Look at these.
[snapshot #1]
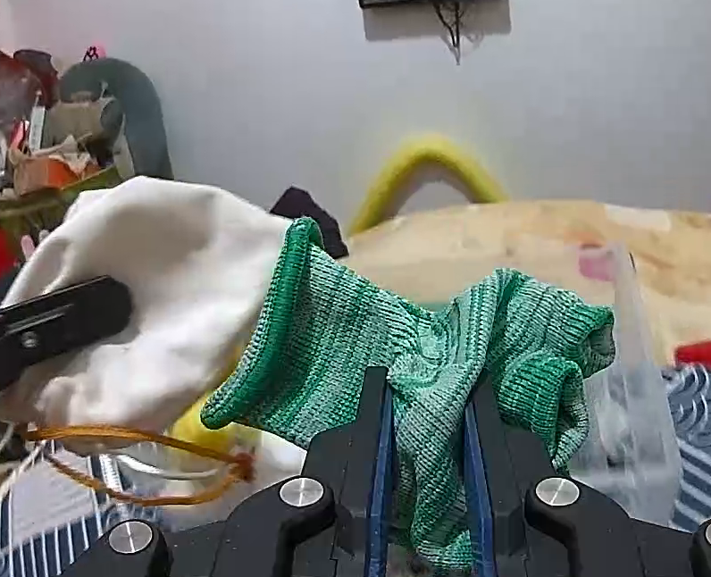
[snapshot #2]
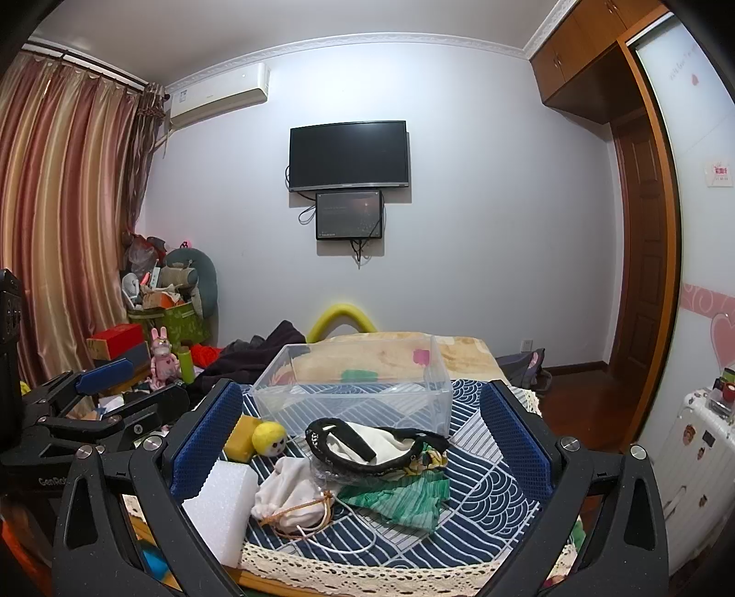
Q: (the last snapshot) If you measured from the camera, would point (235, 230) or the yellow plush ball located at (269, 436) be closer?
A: the yellow plush ball located at (269, 436)
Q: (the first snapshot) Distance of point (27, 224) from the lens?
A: 4.9 feet
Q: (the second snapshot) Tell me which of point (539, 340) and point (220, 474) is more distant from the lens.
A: point (539, 340)
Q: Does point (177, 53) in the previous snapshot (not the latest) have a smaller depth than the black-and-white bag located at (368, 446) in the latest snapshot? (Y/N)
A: N
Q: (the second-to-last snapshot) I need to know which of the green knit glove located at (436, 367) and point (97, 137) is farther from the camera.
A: point (97, 137)
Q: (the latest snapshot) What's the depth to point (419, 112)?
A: 4.8 feet
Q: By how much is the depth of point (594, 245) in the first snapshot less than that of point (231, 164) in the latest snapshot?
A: 2.8 feet
